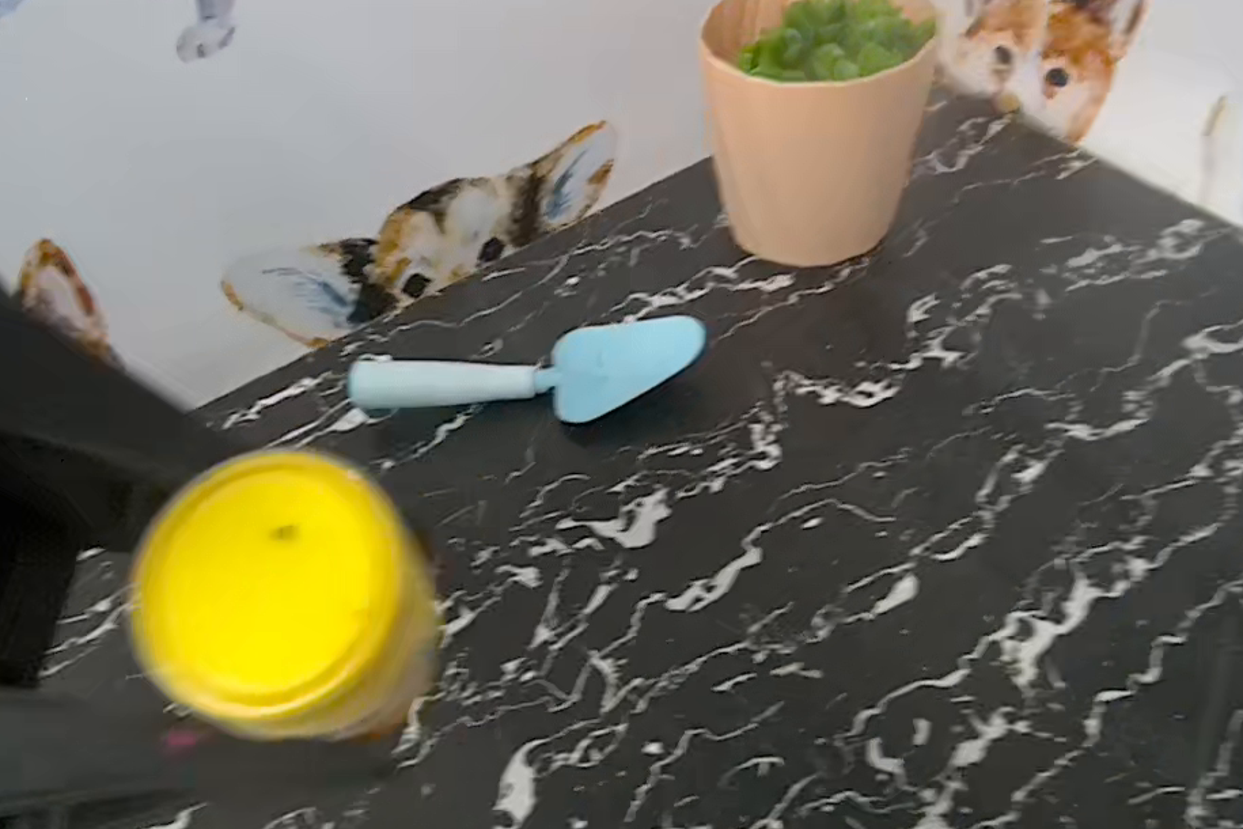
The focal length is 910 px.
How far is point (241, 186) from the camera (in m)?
0.536
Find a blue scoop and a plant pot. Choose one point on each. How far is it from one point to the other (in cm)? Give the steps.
Blue scoop: at (606, 362), depth ≈ 51.0 cm
Plant pot: at (814, 147), depth ≈ 48.8 cm
Offset in the image plane ≈ 15.3 cm
Depth offset = 51.0 − 48.8 = 2.2 cm
Straight-line distance = √(offset in the image plane² + depth offset²) = √(15.3² + 2.2²) = 15.5 cm
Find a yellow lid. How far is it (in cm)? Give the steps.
Pixel: (271, 578)
Edge pixels: (270, 453), (270, 722)
Size in pixels = 722 − 453 = 269 px
True size ≈ 3.0 cm
Distance = focal length × true size ÷ size in pixels = 910 × 3.0 ÷ 269 = 10.1 cm
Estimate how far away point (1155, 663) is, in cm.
38.1
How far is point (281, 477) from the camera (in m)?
0.107
